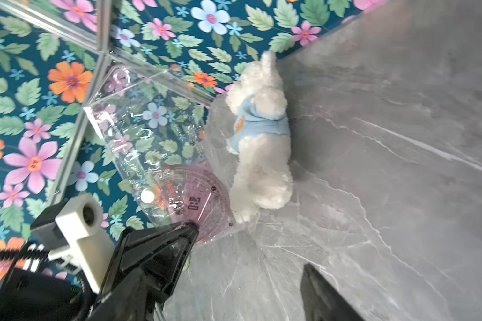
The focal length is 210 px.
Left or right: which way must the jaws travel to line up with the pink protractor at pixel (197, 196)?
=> left
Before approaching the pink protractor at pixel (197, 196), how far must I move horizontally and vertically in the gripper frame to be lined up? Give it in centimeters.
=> left by 2.2 / down by 4.2
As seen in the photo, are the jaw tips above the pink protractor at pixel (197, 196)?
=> no
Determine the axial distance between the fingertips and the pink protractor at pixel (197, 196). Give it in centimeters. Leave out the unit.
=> 11.5
